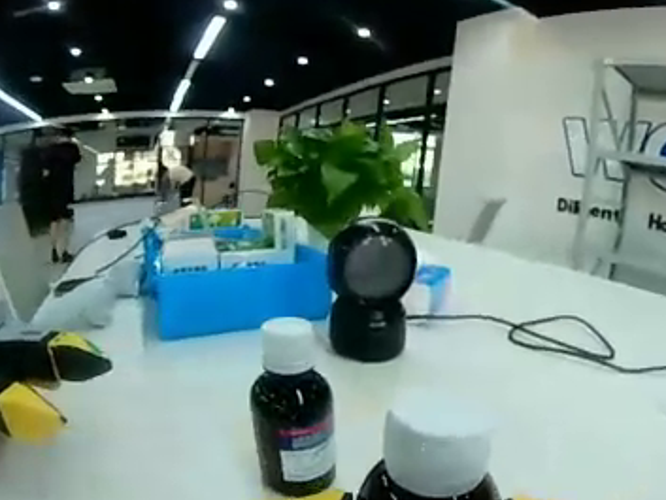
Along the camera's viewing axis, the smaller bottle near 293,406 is 19.2 centimetres out.
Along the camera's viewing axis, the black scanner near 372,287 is 37.9 centimetres out.
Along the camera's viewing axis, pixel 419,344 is 42.5 centimetres out.
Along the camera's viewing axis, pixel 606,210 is 219.1 centimetres out.
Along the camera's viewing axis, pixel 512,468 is 21.0 centimetres out.
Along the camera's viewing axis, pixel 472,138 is 327.8 centimetres out.
